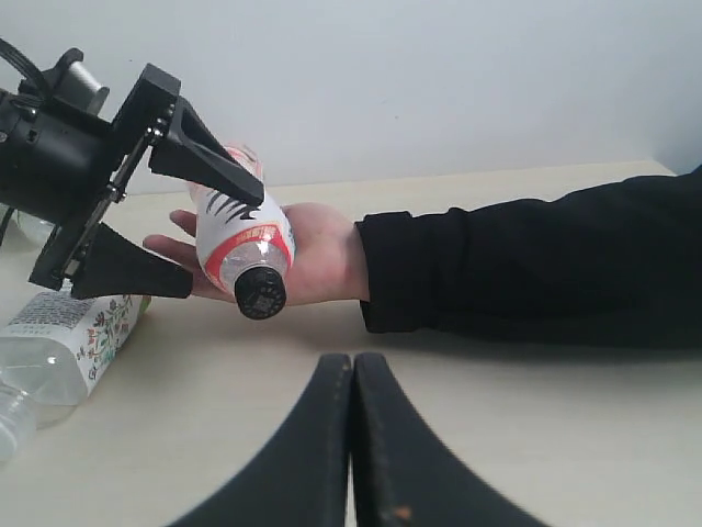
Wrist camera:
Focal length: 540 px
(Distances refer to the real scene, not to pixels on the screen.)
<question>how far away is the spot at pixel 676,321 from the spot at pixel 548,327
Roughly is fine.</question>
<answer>8 cm</answer>
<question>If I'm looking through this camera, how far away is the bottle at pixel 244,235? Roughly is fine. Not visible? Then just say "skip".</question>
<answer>31 cm</answer>
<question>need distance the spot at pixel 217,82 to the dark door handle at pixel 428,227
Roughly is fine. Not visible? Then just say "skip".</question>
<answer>skip</answer>
